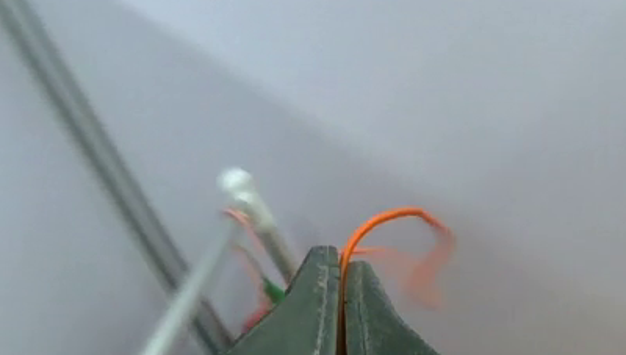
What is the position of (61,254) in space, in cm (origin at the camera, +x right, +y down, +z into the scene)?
(-24.8, 7.6, 68.0)

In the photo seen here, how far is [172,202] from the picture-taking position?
800 mm

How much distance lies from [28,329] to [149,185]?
0.779 feet

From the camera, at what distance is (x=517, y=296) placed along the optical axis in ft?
2.595

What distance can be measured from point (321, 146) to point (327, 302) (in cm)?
64.8

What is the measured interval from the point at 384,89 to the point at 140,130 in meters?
0.279

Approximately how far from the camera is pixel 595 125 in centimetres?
71.1

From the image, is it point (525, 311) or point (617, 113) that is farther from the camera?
point (525, 311)

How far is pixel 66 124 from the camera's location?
0.768 metres

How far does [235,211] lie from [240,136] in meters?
0.164

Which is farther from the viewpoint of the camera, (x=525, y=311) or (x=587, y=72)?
(x=525, y=311)

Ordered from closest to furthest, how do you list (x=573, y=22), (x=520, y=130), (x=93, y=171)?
(x=573, y=22)
(x=520, y=130)
(x=93, y=171)

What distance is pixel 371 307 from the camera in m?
0.108

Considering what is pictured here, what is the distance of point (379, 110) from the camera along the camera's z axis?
0.732 meters

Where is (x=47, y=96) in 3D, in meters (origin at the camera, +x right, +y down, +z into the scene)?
(-0.291, -0.089, 0.758)

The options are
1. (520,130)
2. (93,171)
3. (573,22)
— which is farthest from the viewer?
(93,171)

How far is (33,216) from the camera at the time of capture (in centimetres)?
66.8

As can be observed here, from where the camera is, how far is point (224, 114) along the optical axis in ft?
2.484

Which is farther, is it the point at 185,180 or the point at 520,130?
the point at 185,180

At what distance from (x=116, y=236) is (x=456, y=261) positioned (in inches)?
15.39

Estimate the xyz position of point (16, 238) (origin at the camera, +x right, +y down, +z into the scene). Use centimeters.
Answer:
(-27.1, 5.6, 63.2)

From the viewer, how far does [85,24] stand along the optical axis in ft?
2.427

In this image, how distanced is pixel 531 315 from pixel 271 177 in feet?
1.151
